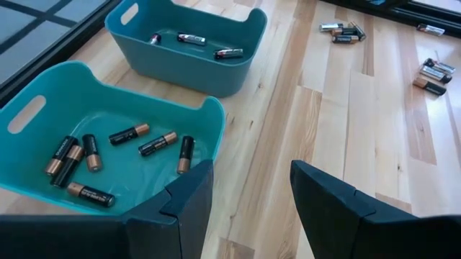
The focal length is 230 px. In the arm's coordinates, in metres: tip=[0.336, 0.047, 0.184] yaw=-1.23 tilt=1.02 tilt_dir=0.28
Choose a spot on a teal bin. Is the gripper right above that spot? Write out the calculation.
Teal bin: pixel (176, 62)
Where the gripper would land: (228, 251)
Gap right in the picture ≈ -0.075 m
Gap up in the picture ≈ 0.209 m
Picture right, in the arm's axes = (cos(yaw), sin(yaw)) = (cos(-1.23), sin(-1.23)) = (0.334, -0.942)
Picture up, in the arm's axes = (-sin(yaw), cos(yaw)) = (0.942, 0.334)
Move = gap right · picture right + gap up · picture up = -0.075 · (0.334, -0.942) + 0.209 · (0.942, 0.334) = (0.172, 0.140) m
Target = tip + move = (0.336, 0.047) + (0.172, 0.140) = (0.508, 0.187) m
Length of the move = √(0.172² + 0.140²) = 0.222 m
Lined up (within 0.02 m)? 0.222 ≥ 0.02, so no
